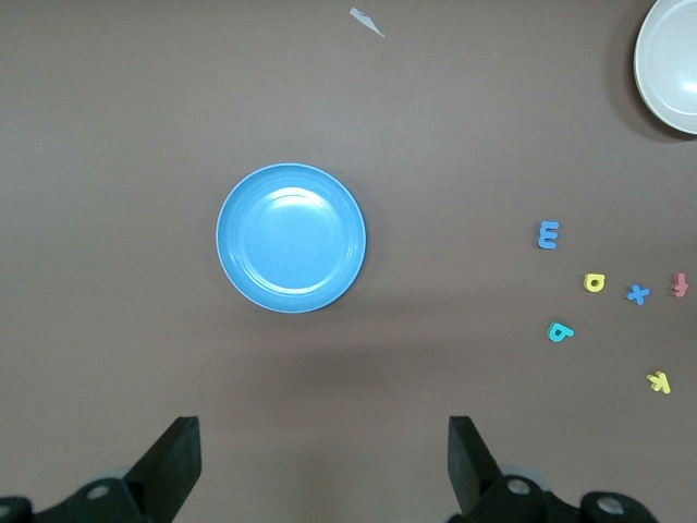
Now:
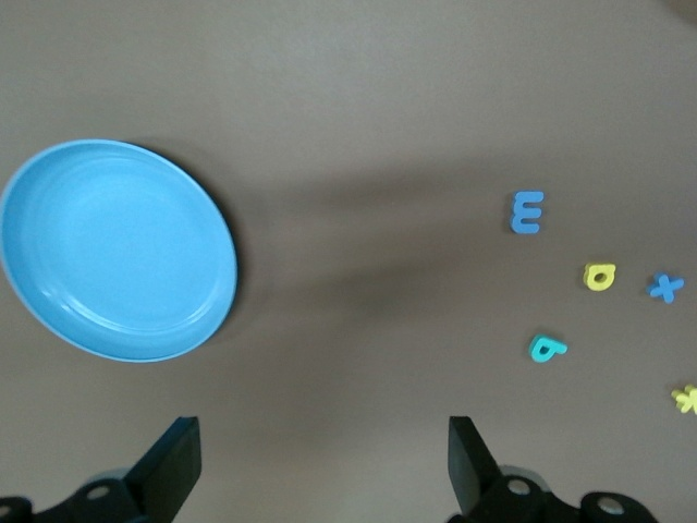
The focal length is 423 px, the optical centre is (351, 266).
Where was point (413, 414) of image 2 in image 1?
[464, 375]
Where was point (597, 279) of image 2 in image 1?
[592, 284]
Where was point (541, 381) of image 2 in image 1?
[556, 357]
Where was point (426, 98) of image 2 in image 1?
[490, 160]
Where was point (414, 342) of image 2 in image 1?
[469, 318]
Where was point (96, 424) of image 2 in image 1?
[233, 363]
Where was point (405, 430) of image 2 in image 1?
[457, 389]
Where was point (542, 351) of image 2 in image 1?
[557, 333]
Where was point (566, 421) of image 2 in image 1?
[573, 391]
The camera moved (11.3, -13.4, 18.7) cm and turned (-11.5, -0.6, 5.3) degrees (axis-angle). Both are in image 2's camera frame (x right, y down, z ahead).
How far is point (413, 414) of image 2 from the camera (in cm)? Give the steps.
In image 1: (464, 375)
Lens distortion: small
Corrected for the turn = (464, 375) rotated by (11.5, 0.6, -5.3) degrees = (471, 277)
Disparity in y = 277 - 414 = -137 px
Pixels from centre = 277 - 266 = 11 px
Depth = (focal length · move down - pixels from centre · move ahead) / disparity = (423 · (-13.4) - 11 · 18.7) / (-137) = (-5668.2 - 205.7) / (-137) = -5873.9 / (-137) = 42.9 cm
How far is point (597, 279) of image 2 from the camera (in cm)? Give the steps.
In image 1: (592, 284)
Lens distortion: small
Corrected for the turn = (592, 284) rotated by (11.5, 0.6, -5.3) degrees = (599, 175)
Disparity in y = 175 - 279 = -104 px
Pixels from centre = 175 - 266 = -91 px
Depth = (focal length · move down - pixels from centre · move ahead) / disparity = (423 · (-13.4) - (-91) · 18.7) / (-104) = (-5668.2 - (-1701.7)) / (-104) = -3966.5 / (-104) = 38.1 cm
